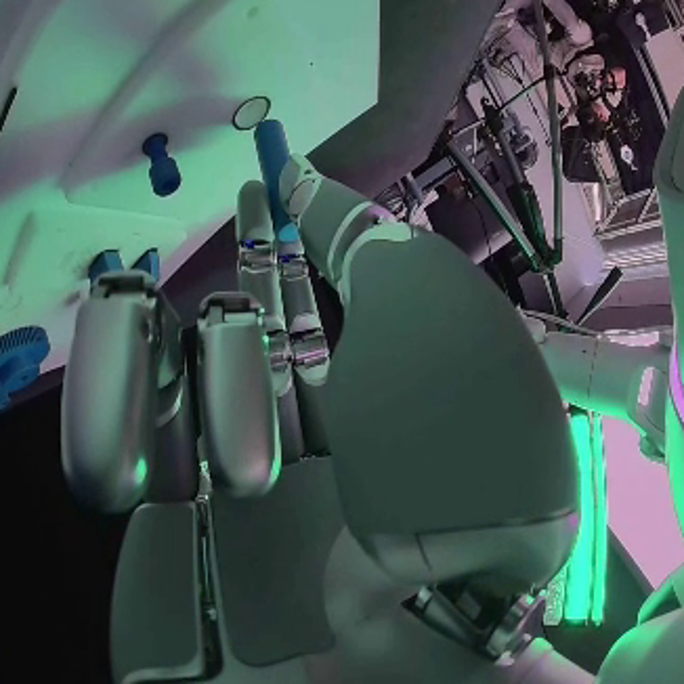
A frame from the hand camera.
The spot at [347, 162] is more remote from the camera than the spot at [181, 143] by 19.0 centimeters.
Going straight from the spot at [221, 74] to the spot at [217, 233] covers 17.3 centimeters.
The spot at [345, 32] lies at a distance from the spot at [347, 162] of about 19.1 centimeters.
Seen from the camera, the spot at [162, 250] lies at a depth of 19.4 centimeters.
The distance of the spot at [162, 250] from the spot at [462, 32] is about 29.1 centimeters.
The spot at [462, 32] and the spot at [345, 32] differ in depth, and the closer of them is the spot at [345, 32].
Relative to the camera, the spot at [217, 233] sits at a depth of 25.0 centimeters.
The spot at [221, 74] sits 9.1 centimeters from the camera.
